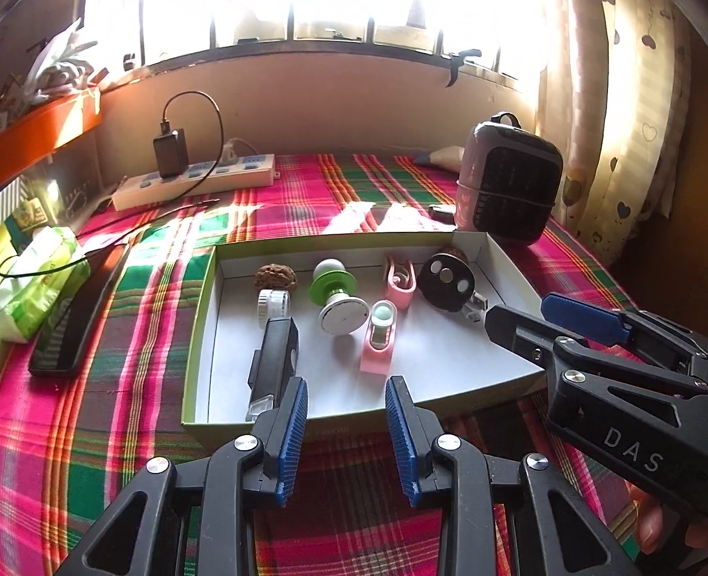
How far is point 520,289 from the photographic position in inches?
8.63

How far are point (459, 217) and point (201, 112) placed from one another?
466mm

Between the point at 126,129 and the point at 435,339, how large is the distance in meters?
0.614

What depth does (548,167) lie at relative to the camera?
24.6cm

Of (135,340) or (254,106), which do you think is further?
(254,106)

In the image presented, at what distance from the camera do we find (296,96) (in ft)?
1.464

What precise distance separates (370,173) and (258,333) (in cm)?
33.6

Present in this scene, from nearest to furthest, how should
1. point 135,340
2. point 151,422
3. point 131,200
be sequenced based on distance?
point 151,422 → point 135,340 → point 131,200

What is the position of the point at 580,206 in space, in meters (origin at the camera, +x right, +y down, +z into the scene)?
(0.395, -0.150, 0.399)

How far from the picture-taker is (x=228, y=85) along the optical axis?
402 millimetres

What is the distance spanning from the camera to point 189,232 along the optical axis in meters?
0.290

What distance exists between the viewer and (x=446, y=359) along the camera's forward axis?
0.195 metres

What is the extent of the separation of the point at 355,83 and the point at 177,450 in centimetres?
57.0

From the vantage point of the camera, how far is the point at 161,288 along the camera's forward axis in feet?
0.729

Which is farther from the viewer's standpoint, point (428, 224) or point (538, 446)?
point (428, 224)

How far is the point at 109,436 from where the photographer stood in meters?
0.125

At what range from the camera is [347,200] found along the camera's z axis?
1.182ft

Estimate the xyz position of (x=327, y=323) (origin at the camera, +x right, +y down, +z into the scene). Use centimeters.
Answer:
(-1.7, 2.2, 18.9)

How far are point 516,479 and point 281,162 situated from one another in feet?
1.649

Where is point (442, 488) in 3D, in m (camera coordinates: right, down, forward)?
(0.023, 0.050, 0.060)

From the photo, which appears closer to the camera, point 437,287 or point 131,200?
point 437,287

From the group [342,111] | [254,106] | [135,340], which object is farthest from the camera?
[342,111]

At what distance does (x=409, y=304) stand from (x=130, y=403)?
0.711 ft
